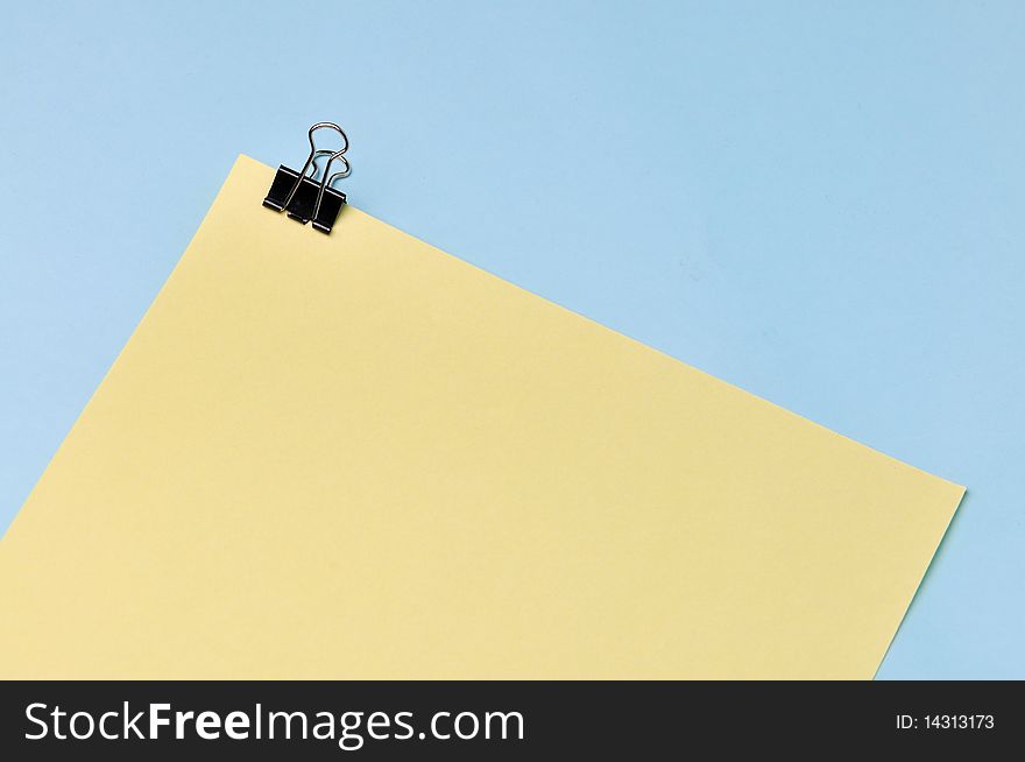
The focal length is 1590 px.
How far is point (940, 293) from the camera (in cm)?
45.3
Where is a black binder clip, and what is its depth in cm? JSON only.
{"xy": [308, 187], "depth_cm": 43.3}
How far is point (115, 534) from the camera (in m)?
0.410
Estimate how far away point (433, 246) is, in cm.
44.0
